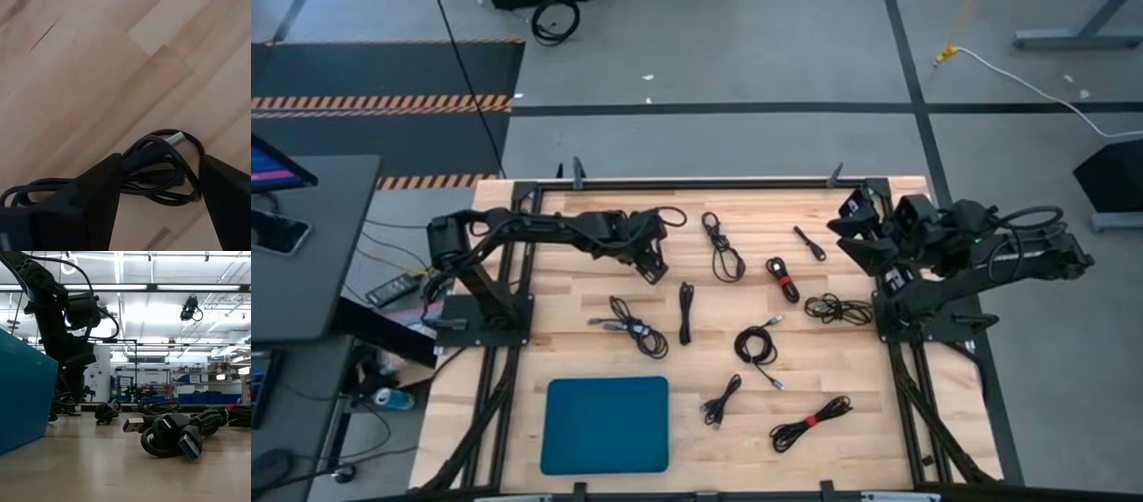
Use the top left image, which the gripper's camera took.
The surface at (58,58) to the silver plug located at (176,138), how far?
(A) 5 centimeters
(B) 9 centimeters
B

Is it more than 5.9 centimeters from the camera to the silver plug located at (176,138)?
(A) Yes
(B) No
A

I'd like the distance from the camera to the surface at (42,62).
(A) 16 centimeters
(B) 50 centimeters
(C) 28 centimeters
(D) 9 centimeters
A

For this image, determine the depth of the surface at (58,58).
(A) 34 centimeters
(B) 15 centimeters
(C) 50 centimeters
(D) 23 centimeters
B

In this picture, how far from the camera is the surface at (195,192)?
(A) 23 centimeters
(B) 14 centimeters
B

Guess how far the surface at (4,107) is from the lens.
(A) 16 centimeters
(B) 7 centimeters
A

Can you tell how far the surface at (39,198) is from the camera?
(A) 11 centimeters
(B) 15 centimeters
B

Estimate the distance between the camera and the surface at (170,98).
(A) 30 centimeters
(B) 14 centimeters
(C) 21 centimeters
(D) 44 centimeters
B

